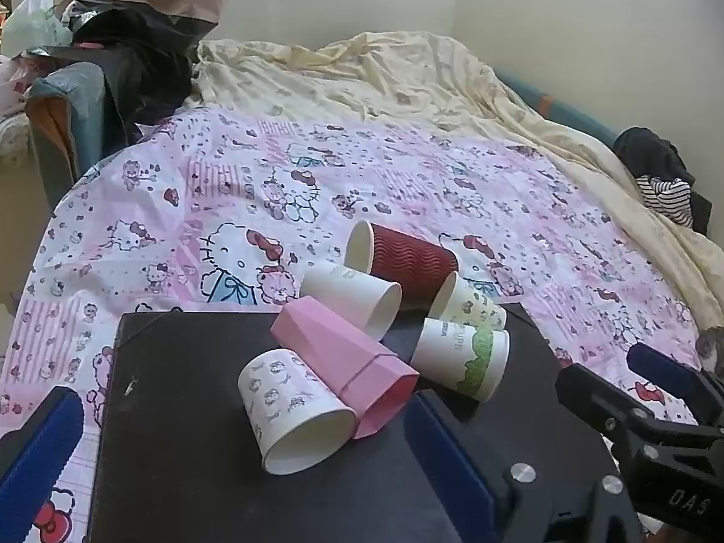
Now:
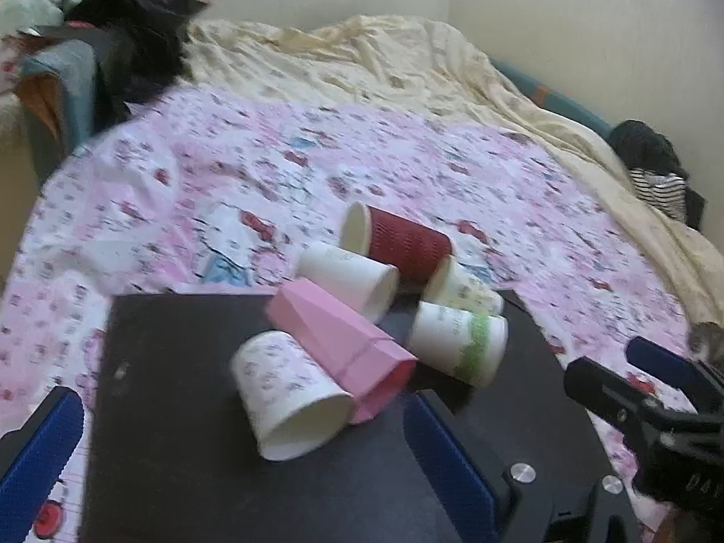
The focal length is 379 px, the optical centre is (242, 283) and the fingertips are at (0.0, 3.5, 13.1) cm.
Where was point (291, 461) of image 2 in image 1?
[295, 475]
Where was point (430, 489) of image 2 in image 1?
[433, 497]
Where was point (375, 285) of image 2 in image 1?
[378, 302]
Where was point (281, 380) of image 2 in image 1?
[284, 395]
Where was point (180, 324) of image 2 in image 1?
[187, 341]
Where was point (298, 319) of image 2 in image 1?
[302, 337]
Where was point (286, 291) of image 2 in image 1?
[290, 309]
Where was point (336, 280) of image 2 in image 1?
[340, 298]
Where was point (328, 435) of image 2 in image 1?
[331, 450]
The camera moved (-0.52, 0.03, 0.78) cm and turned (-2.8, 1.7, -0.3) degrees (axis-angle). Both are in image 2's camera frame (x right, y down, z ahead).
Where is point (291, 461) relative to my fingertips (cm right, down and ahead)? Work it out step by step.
In image 1: (295, 475)
Lens distortion: too large to triangulate
Depth by eye ≈ 24.7 cm
Right of the camera ≈ 3.5 cm
Down from the camera ≈ 12.7 cm
Offset = (right, down, depth) − fingertips = (3.5, 12.7, 24.7) − (0.0, 3.5, 13.1) = (3.5, 9.2, 11.6) cm
Would closing now pinch that exact spot? no
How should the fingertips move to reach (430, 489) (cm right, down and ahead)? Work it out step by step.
In image 1: (433, 497)
Lens distortion: too large to triangulate
Depth by eye ≈ 22.9 cm
Right of the camera ≈ 14.2 cm
Down from the camera ≈ 15.6 cm
Offset = (right, down, depth) − fingertips = (14.2, 15.6, 22.9) − (0.0, 3.5, 13.1) = (14.2, 12.1, 9.8) cm
Would closing now pinch that exact spot? no
